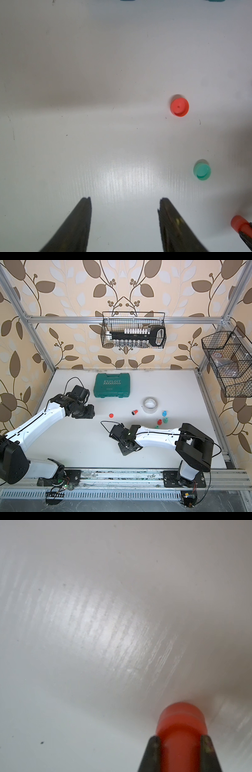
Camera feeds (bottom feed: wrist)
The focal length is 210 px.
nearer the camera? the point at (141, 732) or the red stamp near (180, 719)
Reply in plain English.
When the point at (141, 732) and the red stamp near (180, 719) are compared by distance to the camera, the closer is the red stamp near (180, 719).
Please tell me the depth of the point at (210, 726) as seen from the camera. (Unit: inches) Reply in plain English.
From the viewpoint of this photo, the point at (210, 726) is 4.1 inches away.
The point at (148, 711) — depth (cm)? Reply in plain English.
The point at (148, 711) has a depth from the camera of 11.0 centimetres.
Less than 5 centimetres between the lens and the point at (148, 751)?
No.
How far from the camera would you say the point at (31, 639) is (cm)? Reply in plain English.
In this image, the depth of the point at (31, 639) is roughly 11.3 centimetres.
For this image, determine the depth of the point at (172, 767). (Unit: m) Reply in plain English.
Looking through the camera, the point at (172, 767) is about 0.074 metres away.
